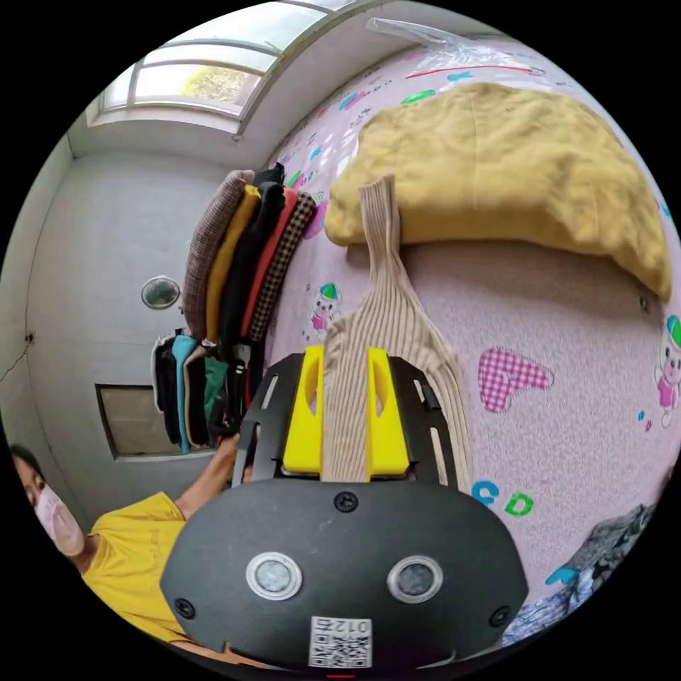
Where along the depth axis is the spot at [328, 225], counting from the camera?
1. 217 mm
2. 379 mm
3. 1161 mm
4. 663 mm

2.

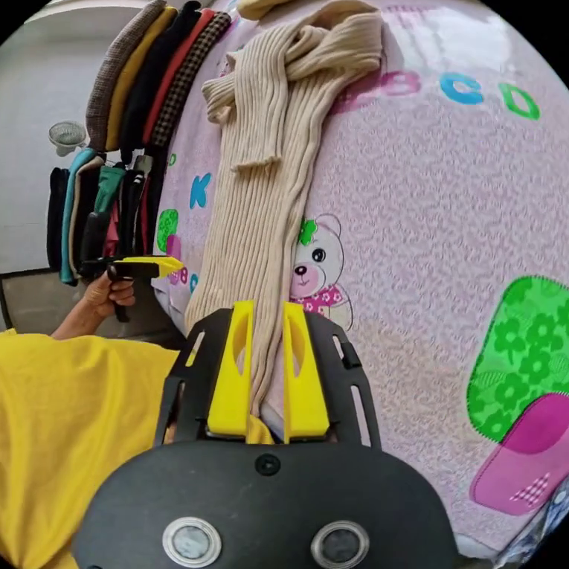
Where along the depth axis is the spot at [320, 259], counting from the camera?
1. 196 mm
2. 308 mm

1.

